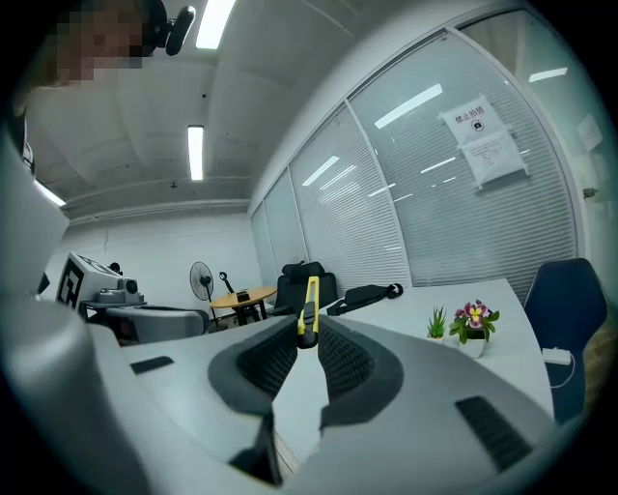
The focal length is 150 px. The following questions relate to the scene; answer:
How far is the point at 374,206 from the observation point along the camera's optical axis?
0.985 metres

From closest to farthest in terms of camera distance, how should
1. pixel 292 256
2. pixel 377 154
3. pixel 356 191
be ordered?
pixel 377 154
pixel 356 191
pixel 292 256

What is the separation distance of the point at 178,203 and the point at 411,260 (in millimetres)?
3669

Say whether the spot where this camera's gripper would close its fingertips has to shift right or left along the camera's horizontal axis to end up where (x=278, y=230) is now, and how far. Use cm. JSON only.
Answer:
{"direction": "left", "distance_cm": 47.3}

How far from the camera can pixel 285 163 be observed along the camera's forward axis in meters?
1.828

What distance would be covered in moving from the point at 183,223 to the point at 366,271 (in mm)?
3834

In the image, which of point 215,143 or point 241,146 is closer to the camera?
point 215,143

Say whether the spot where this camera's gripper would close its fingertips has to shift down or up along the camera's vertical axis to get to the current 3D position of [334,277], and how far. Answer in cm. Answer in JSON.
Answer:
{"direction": "down", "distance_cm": 25.5}

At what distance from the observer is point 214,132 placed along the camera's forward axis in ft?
6.397

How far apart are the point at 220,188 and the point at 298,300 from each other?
330.9cm

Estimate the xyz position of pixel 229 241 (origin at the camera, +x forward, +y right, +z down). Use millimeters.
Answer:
(3252, -1909, -113)

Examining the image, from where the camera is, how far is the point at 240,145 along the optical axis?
242.3 cm

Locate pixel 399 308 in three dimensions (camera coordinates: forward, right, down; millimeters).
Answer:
(611, 439, 306)

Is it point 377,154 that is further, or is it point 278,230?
point 278,230

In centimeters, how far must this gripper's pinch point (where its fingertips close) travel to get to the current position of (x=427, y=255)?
96.0

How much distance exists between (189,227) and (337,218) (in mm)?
3417

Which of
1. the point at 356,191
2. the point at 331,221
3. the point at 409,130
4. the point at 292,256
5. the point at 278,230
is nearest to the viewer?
the point at 409,130

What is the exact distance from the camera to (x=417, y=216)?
75.9 cm

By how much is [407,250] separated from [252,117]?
2915 millimetres

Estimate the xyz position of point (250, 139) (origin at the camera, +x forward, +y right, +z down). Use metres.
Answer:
(2.354, -1.129, -2.062)

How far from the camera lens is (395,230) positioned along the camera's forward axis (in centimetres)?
88.4

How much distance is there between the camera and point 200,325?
0.360ft

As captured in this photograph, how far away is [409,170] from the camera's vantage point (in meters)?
0.737

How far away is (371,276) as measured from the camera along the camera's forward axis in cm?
108.0

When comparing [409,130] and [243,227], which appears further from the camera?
[243,227]

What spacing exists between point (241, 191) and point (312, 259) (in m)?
2.847

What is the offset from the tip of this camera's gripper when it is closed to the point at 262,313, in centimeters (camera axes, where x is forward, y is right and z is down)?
(191.4, -69.3, 96.5)
